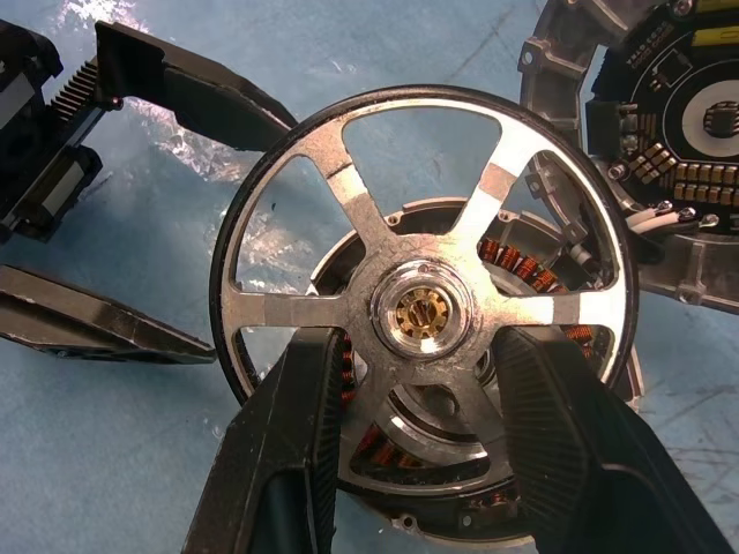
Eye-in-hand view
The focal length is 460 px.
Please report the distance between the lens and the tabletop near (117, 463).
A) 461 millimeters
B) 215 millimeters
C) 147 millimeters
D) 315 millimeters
C)
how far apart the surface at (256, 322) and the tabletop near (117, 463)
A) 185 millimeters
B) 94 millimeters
B)
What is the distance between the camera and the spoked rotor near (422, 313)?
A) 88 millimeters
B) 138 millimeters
A)
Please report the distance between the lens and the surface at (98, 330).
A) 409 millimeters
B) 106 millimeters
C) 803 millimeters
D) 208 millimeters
B)
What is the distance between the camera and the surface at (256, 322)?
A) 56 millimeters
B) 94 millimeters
B)
